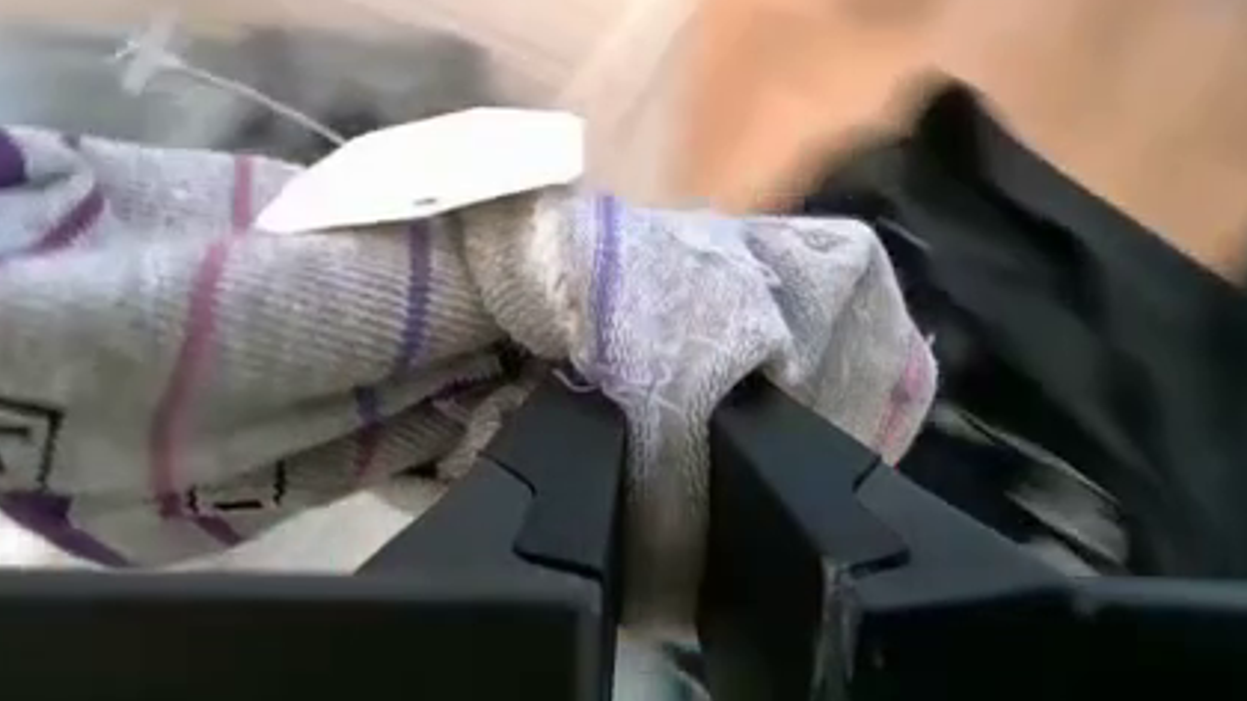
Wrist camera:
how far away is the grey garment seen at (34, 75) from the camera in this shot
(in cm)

33.5 cm.

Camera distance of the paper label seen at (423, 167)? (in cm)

10.4 cm.

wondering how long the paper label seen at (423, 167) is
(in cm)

3.4 cm.

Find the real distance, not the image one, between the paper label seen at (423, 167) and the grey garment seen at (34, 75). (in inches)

11.3 in.

